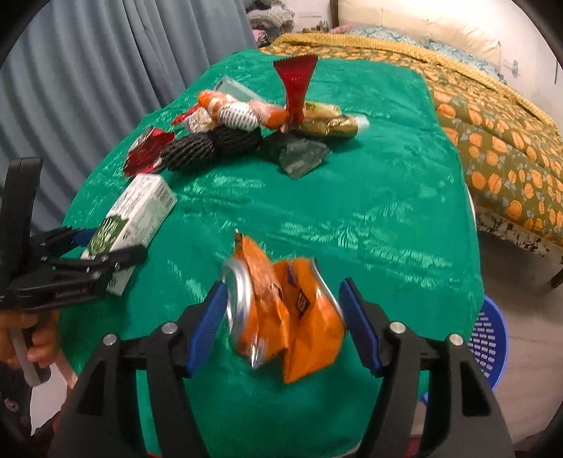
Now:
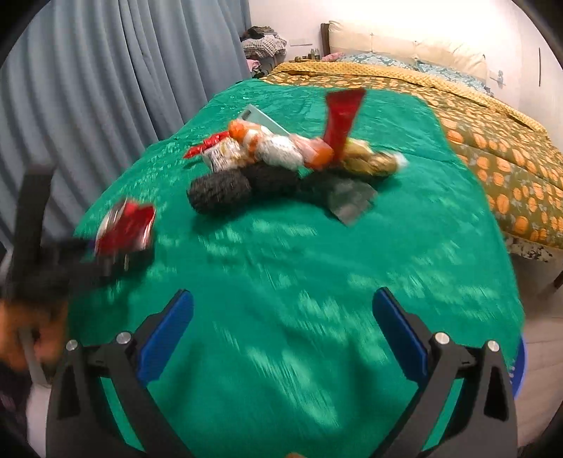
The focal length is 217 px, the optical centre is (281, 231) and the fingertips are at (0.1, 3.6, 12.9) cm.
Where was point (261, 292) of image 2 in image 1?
[207, 234]
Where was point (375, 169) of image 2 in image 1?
[331, 130]
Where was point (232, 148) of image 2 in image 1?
[206, 114]
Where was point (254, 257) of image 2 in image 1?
[206, 206]
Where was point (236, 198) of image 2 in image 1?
[200, 157]
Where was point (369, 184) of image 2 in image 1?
[326, 145]
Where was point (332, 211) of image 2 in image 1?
[283, 167]
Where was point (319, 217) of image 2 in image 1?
[271, 172]
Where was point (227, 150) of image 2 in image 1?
[201, 117]
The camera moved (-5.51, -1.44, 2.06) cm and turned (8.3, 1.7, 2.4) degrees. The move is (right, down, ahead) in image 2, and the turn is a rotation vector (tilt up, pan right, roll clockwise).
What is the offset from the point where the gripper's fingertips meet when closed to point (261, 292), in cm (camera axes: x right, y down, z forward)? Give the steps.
In image 1: (207, 234)
Lens distortion: small
Without the rotation = (207, 234) rotated by (-8.3, -1.7, -2.4) degrees = (200, 269)
Parallax in x = 200 - 261 = -61 px
Pixels from centre = 200 - 281 = -81 px
Depth = (focal length × move right - pixels from centre × move ahead) / parallax = (217 × (-5.51) - (-81) × 2.06) / (-61) = (-1195.67 - (-166.86)) / (-61) = -1028.81 / (-61) = 16.9 cm
Right of the camera ≈ -1.6 cm
Down from the camera ≈ 4.9 cm
From the fingertips = (right, down, depth) - fingertips = (-1.6, 4.9, 16.9) - (0.1, 3.6, 12.9) = (-1.7, 1.3, 4.0) cm
Would the fingertips close on that exact spot? no
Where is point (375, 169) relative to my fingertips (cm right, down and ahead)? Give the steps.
In image 1: (331, 130)
Lens distortion: too large to triangulate
Estimated depth ≈ 21.2 cm
Right of the camera ≈ 10.2 cm
Down from the camera ≈ -6.7 cm
From the fingertips = (right, down, depth) - fingertips = (10.2, -6.7, 21.2) - (0.1, 3.6, 12.9) = (10.1, -10.3, 8.3) cm
Would the fingertips close on that exact spot? no
